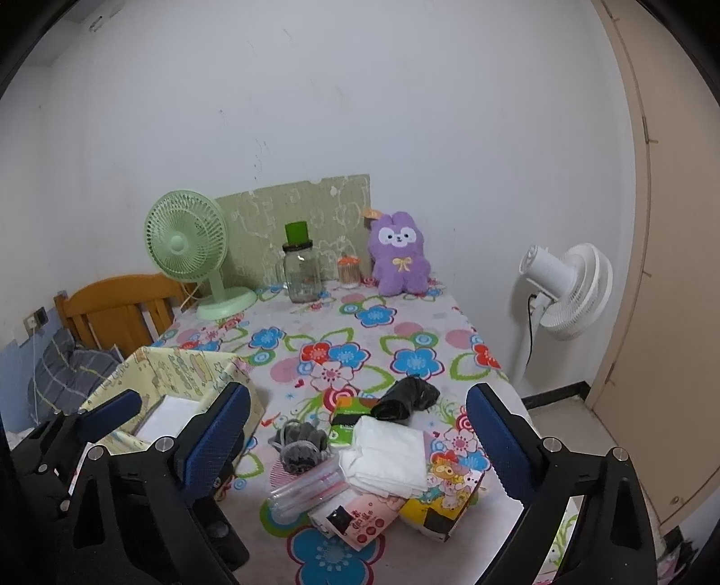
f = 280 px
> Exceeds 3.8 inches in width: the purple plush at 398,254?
Yes
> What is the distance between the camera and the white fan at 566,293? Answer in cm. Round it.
I'd estimate 59 centimeters.
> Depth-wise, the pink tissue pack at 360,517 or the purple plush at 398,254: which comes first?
The nearer one is the pink tissue pack.
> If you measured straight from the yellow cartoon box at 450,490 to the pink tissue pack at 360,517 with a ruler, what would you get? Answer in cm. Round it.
Best guess: 8 centimeters.
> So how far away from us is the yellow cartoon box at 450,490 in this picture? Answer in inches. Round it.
Somewhere near 8 inches.
